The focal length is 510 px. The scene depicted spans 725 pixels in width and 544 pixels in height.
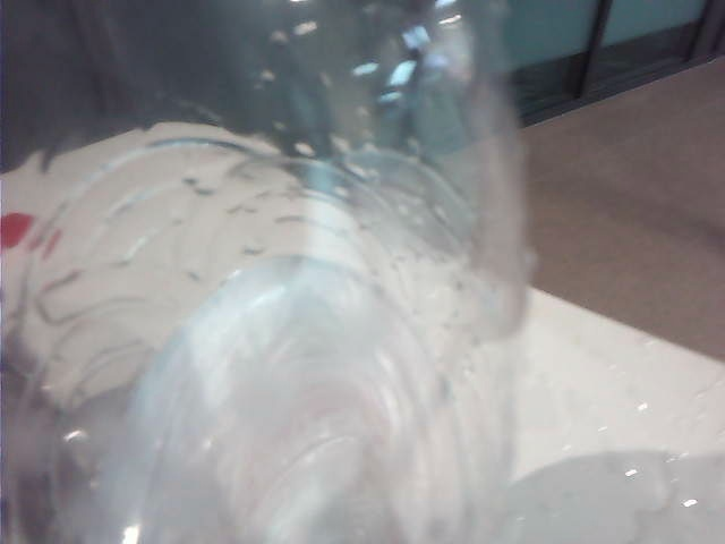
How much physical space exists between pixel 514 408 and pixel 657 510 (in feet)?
0.232

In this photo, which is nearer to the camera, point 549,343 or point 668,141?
point 549,343

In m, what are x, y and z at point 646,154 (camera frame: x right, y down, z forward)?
(1.052, -0.439, 1.966)

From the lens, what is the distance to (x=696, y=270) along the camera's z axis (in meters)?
1.427

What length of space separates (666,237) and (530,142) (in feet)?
2.286

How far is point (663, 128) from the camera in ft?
7.056

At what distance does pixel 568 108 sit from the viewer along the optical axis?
223.9cm

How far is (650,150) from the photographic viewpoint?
2001mm

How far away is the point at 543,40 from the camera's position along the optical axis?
1.936 m

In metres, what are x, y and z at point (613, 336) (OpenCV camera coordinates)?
(0.140, 0.038, 0.297)

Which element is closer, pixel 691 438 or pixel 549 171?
pixel 691 438

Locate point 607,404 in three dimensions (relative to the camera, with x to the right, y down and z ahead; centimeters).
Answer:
(12.0, 6.7, 25.9)

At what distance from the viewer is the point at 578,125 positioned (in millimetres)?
2182

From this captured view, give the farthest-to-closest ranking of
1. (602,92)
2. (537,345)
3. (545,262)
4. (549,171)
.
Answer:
1. (602,92)
2. (549,171)
3. (545,262)
4. (537,345)

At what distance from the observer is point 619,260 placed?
4.759ft

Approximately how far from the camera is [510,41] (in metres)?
1.842

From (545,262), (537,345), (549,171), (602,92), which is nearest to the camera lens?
(537,345)

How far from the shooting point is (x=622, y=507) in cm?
21.8

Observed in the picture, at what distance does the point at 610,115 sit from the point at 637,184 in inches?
24.27

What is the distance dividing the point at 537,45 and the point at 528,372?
1958 mm

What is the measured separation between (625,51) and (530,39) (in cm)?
68.1

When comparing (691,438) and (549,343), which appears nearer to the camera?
(691,438)

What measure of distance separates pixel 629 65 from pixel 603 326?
2.501 metres
